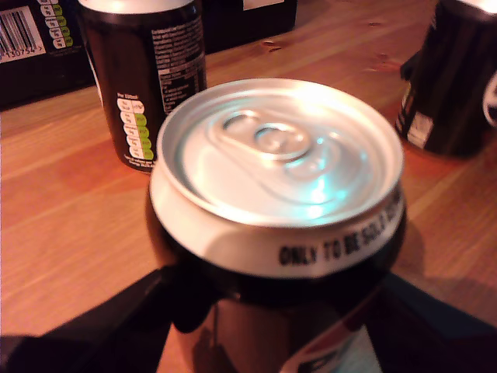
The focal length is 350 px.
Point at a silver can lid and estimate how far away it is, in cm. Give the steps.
Position in the image: (285, 153)
Opposite edges: (157, 149), (402, 157)
Size in pixels = √((402 − 157)² + (157 − 149)²) = 245 px
Real size ≈ 5.0 cm
Depth = focal length × real size ÷ size in pixels = 350 × 5.0 ÷ 245 = 7.1 cm
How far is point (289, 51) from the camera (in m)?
0.398
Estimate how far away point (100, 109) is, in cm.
29.6
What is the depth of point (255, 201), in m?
0.062
